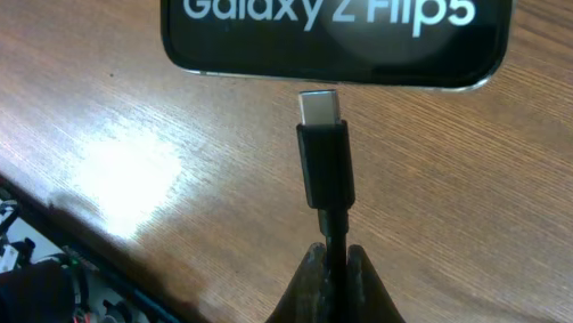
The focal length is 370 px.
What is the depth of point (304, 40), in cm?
7.1
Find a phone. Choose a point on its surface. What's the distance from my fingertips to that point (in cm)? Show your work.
Where the fingertips would meet: at (341, 262), depth ≈ 9.5 cm
Phone: at (361, 2), depth ≈ 6.7 cm
Ahead = object depth - fingertip depth = 6.7 - 9.5 = -2.8 cm
Right of the fingertips ≈ 0.4 cm
Down from the fingertips ≈ -5.7 cm
Distance = sqrt(ahead^2 + right^2 + down^2) = sqrt((-2.8)^2 + 0.4^2 + (-5.7)^2) = 6.4 cm
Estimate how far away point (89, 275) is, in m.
0.33
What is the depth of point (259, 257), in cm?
31.2
